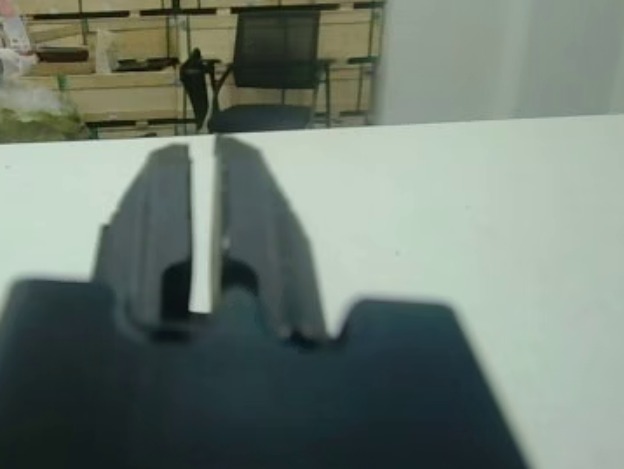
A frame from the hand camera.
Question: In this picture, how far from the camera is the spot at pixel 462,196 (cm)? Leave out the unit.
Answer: 46.7

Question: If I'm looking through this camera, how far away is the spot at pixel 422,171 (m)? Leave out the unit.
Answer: 0.529

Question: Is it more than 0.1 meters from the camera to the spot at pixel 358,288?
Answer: yes

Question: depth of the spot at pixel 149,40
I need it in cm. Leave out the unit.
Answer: 257.7

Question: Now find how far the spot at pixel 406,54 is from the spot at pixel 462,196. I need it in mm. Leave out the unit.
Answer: 2277

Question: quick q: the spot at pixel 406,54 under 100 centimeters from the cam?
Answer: no

